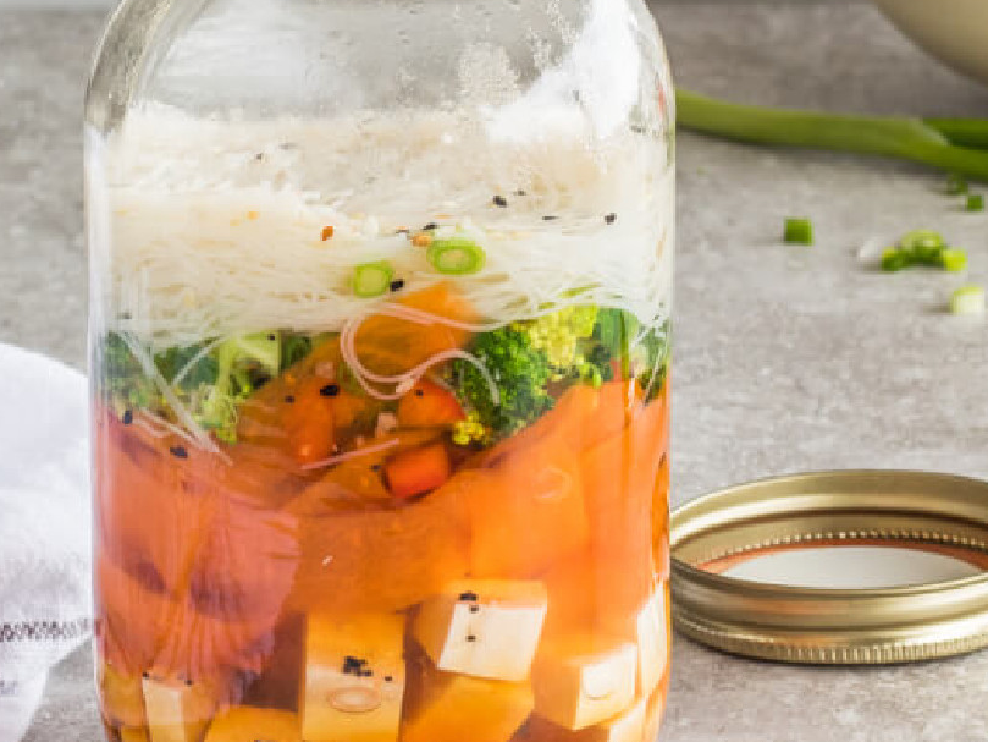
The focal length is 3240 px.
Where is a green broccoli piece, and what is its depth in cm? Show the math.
Position in the image: (509, 382)
Endpoints: (481, 441), (523, 326)
Apparent size = √((523 − 481)² + (441 − 326)²) = 122 px
Physical size ≈ 2.0 cm
Distance = focal length × physical size ÷ apparent size = 3240 × 2.0 ÷ 122 = 53.1 cm
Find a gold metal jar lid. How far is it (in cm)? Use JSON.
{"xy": [861, 523], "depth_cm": 65.1}
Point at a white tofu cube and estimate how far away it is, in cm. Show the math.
Position in the image: (483, 627)
Endpoints: (414, 635), (544, 622)
Apparent size = √((544 − 414)² + (635 − 622)²) = 131 px
Physical size ≈ 2.1 cm
Distance = focal length × physical size ÷ apparent size = 3240 × 2.1 ÷ 131 = 51.9 cm
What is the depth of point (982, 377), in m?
0.79
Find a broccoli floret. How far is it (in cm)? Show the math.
Position in the image: (199, 377)
Endpoints: (104, 386), (308, 352)
Apparent size = √((308 − 104)² + (386 − 352)²) = 207 px
Physical size ≈ 3.4 cm
Distance = focal length × physical size ÷ apparent size = 3240 × 3.4 ÷ 207 = 53.2 cm
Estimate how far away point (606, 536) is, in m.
0.55
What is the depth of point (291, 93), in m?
0.53
